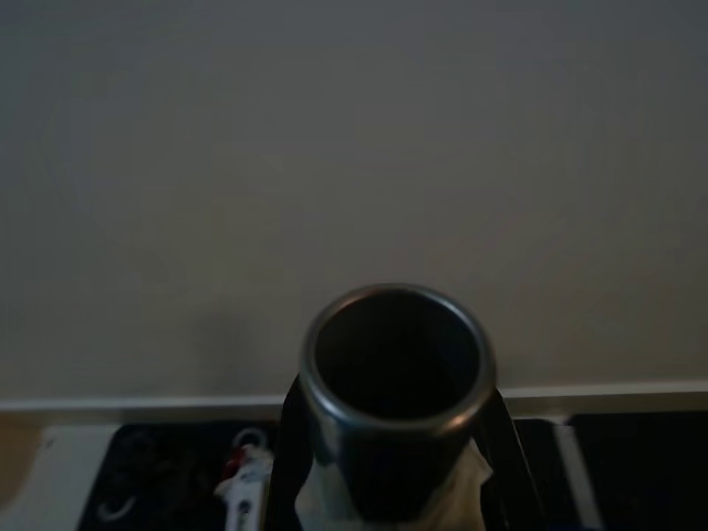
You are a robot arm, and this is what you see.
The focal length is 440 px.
### Please report the distance between the lens and the spot at pixel (572, 427). [meters]
0.759 m

### Can you tell if the spot at pixel (398, 27) is closer to the camera than the spot at pixel (446, 197)? Return a boolean.
true

### Is distance camera to the spot at pixel (431, 72) smaller than 0.15 m? Return a boolean.
false

### Could you estimate how far the spot at pixel (321, 167) is from the camera, in meters?
0.406 m

### Taking depth into account, what's the distance between the spot at pixel (572, 427) and the spot at pixel (321, 167), in meters?
0.652 m

### Need depth of the spot at pixel (461, 188) from the camera. [meters]
0.419 m

### What's the depth to the spot at pixel (475, 176), in meters?
0.409 m

